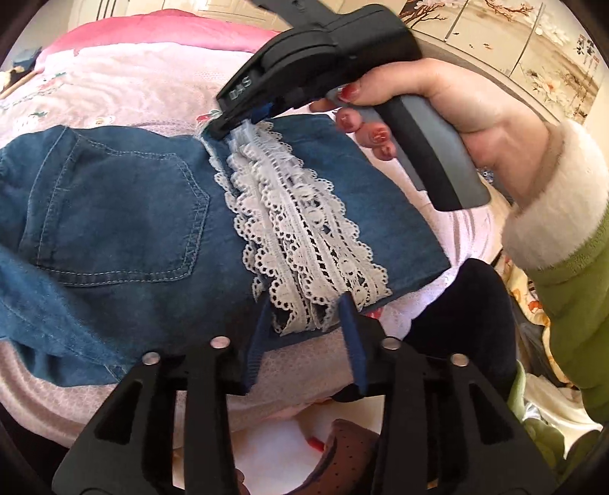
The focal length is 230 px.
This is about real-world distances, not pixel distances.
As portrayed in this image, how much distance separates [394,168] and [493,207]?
0.500 m

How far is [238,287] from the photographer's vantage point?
11.3 centimetres

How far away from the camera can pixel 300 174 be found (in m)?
0.170

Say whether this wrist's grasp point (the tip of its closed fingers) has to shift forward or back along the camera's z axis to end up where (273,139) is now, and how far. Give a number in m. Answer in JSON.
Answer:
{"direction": "forward", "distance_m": 0.057}

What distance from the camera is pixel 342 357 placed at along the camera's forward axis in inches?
5.67

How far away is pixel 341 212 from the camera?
0.168 meters

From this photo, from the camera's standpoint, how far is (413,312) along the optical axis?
0.202 meters

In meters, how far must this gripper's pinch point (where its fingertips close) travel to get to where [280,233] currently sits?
0.043

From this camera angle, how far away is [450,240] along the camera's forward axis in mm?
270

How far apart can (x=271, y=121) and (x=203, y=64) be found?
350 millimetres

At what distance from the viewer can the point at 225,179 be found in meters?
0.144

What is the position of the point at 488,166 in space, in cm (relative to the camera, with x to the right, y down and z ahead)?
(11.0, -4.6, 10.2)

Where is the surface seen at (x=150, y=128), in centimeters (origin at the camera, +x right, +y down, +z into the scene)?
(-15.9, -11.9, 18.2)

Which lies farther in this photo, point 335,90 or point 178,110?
point 178,110

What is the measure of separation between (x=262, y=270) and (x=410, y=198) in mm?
227

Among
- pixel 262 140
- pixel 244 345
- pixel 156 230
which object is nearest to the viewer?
pixel 244 345

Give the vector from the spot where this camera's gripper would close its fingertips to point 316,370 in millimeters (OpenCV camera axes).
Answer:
(8, 46, 3)

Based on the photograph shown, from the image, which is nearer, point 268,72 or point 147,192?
point 268,72

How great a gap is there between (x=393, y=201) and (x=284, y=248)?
0.420 ft

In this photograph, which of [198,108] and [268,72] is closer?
[268,72]

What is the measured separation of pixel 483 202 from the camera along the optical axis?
111 millimetres

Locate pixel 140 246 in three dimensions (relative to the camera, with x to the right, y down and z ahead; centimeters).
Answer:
(-8.2, 0.1, 9.6)

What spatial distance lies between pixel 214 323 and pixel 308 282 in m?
0.053

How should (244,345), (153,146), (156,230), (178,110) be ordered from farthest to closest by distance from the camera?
1. (178,110)
2. (153,146)
3. (156,230)
4. (244,345)

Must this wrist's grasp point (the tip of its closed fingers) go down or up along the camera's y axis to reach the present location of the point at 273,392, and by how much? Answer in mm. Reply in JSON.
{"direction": "down", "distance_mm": 55}

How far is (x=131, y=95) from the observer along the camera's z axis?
20.9 centimetres
